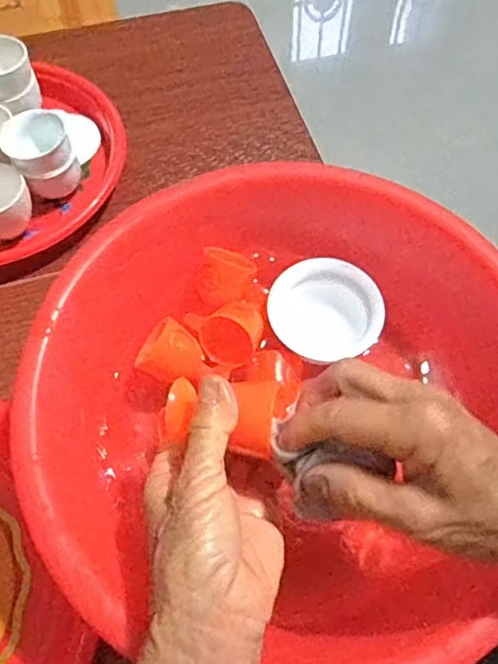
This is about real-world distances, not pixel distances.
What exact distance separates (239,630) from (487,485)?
0.121 meters

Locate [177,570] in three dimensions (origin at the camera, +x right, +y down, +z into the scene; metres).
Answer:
(-0.030, 0.100, 0.246)

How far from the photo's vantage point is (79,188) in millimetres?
524

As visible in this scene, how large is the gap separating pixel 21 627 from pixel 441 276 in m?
0.358

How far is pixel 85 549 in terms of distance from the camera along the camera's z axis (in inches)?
11.98

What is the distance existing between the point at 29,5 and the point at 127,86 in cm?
25.1

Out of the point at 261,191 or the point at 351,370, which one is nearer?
the point at 351,370

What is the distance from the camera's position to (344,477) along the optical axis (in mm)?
262

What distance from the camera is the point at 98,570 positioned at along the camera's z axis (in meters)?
0.298

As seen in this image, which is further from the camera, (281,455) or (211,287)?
(211,287)

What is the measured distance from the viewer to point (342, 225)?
1.369 ft

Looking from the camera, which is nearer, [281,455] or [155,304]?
[281,455]

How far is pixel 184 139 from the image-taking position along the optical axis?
0.554 meters

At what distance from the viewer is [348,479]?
262 mm

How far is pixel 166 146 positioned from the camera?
547 mm

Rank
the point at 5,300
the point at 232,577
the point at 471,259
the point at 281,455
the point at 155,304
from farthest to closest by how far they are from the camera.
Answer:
the point at 5,300
the point at 155,304
the point at 471,259
the point at 281,455
the point at 232,577

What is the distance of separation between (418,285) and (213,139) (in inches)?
10.42

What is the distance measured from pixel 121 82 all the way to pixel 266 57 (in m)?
0.159

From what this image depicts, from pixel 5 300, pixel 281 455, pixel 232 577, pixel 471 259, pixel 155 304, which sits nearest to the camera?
pixel 232 577

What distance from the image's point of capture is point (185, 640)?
0.241 meters

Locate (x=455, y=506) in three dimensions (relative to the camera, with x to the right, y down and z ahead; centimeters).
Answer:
(8.5, 7.1, 23.6)

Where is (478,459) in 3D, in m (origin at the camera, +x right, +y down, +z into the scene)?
(0.095, 0.052, 0.238)

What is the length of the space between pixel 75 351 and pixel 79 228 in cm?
16.8
